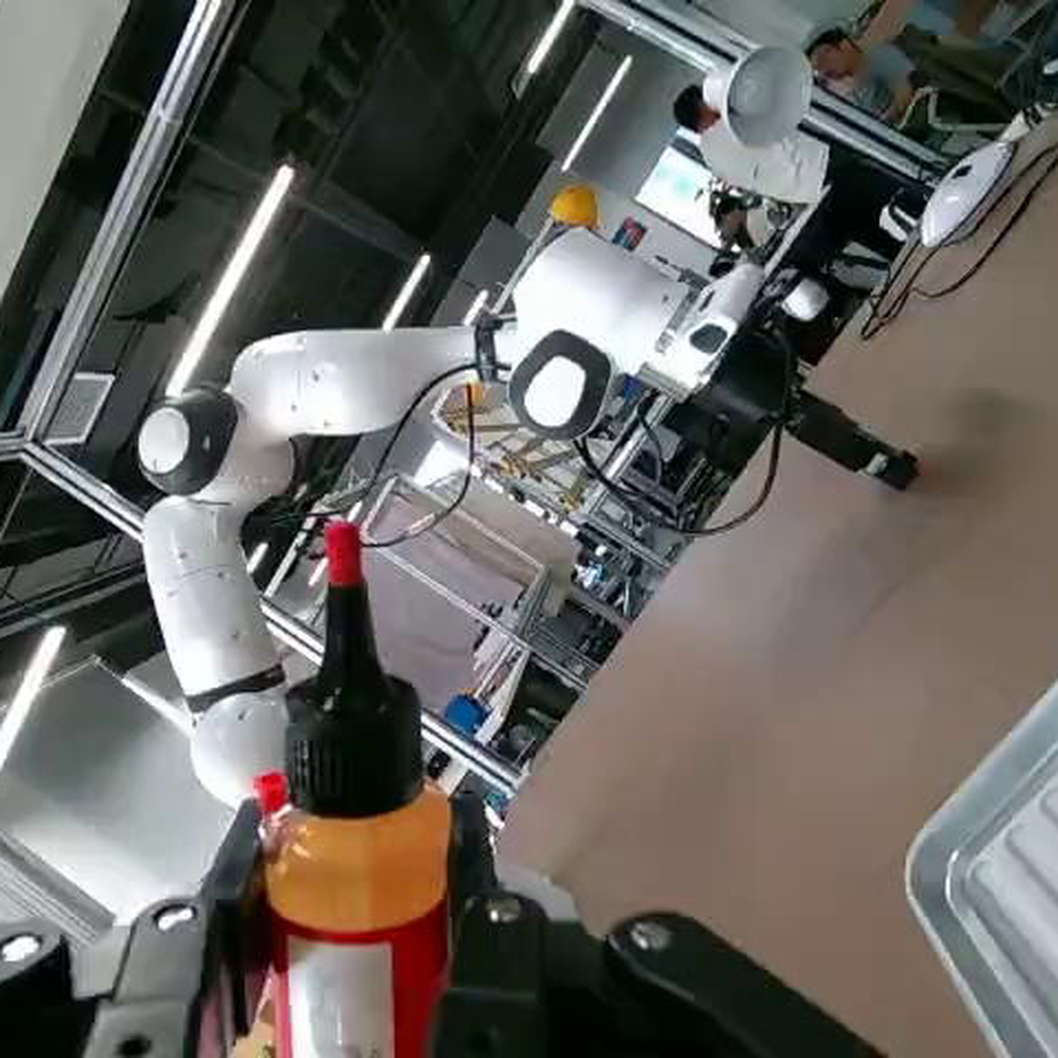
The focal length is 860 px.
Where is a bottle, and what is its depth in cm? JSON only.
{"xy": [355, 865], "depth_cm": 12.2}
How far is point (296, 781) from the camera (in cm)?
12.9
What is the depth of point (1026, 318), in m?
0.67
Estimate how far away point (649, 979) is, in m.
0.09
